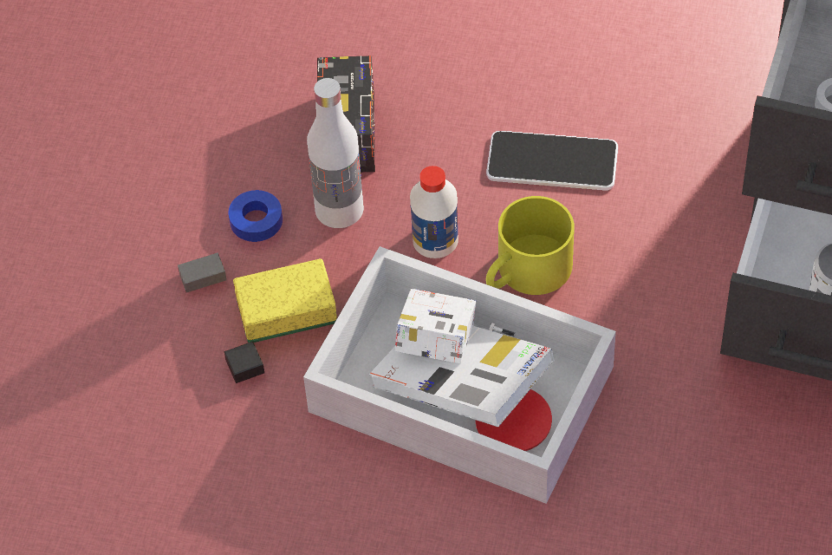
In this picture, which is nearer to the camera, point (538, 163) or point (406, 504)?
point (406, 504)

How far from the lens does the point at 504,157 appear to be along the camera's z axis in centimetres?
278.9

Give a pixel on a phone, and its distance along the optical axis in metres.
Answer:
(552, 160), 2.783 metres

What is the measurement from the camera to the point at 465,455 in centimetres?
250.7

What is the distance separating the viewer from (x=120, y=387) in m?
2.621

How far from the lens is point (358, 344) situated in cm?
264.0

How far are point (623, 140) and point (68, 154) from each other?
2.304ft

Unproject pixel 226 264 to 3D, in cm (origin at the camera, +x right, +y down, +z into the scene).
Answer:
(-23.1, -1.5, 271.8)

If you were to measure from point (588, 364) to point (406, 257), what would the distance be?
0.257 m

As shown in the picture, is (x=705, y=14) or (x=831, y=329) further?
(x=705, y=14)

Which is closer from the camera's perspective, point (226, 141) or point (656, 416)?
point (656, 416)

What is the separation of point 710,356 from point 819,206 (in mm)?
347

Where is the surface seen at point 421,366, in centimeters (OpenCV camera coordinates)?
(0.6, 10.2, 256.5)

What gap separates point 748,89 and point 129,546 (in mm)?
986

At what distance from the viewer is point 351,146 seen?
2.635 metres

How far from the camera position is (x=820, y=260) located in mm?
2532

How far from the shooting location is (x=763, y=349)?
2577 millimetres

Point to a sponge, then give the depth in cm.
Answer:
(285, 301), 263.5 cm

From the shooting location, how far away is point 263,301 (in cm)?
263.6
